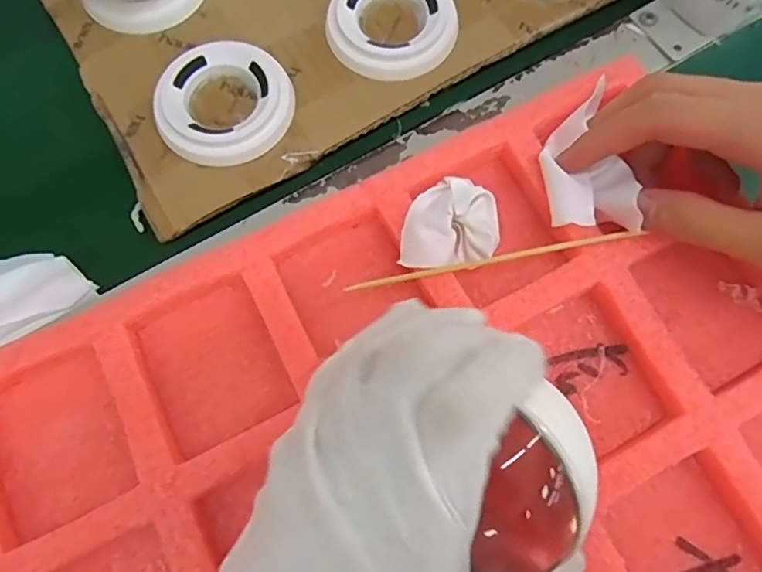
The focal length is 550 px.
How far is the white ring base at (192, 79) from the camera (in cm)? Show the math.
Opposite edges: (152, 104), (295, 104)
Real size ≈ 7.5 cm
Size in pixels = 295 - 152 = 143 px
Distance = focal length · real size / size in pixels = 550 · 7.5 / 143 = 28.8 cm
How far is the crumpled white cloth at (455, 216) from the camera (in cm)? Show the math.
Opposite edges: (401, 230), (499, 230)
Real size ≈ 4.5 cm
Size in pixels = 499 - 401 = 98 px
Distance = focal length · real size / size in pixels = 550 · 4.5 / 98 = 25.3 cm
